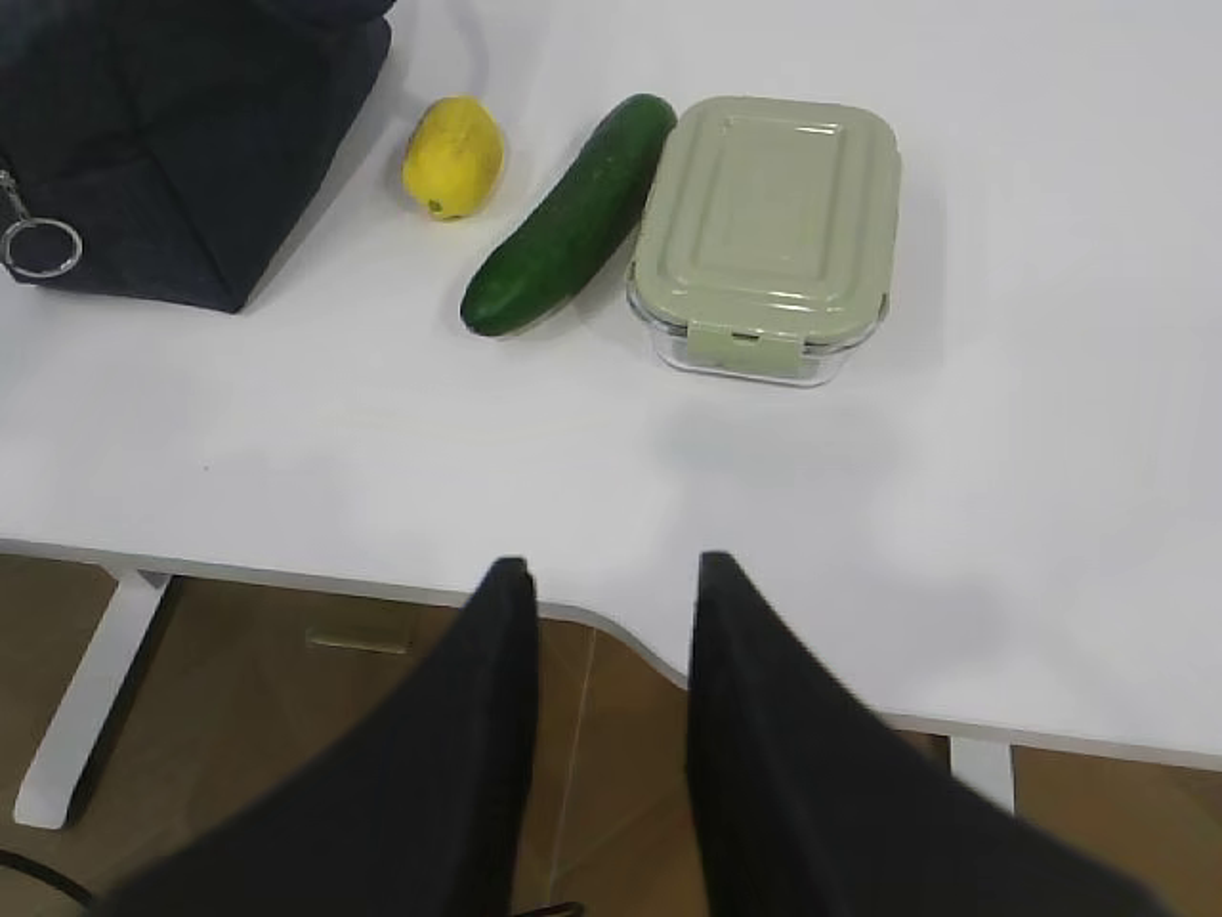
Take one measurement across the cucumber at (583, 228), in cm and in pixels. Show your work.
True size: about 4.0 cm
Endpoints: (546, 197), (612, 252)
Size in the image = sqrt((612 - 546)^2 + (252 - 197)^2) = 86 px
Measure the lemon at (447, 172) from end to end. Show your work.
True size: about 6.1 cm
Endpoints: (428, 211), (481, 105)
Size in the image = sqrt((481 - 428)^2 + (211 - 105)^2) = 119 px
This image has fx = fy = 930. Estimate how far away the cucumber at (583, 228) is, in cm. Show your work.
Distance from the camera = focal length * true size / size in the image = 930 * 4.0 / 86 = 43.3 cm
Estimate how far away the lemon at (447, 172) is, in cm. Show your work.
Distance from the camera = focal length * true size / size in the image = 930 * 6.1 / 119 = 47.7 cm
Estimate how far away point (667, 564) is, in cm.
36.8
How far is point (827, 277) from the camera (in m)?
0.366
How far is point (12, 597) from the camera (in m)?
1.250
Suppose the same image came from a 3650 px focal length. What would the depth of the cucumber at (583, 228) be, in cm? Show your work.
Distance from the camera = focal length * true size / size in the image = 3650 * 4.0 / 86 = 169.8 cm
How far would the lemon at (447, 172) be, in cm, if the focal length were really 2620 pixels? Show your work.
Distance from the camera = focal length * true size / size in the image = 2620 * 6.1 / 119 = 134.3 cm
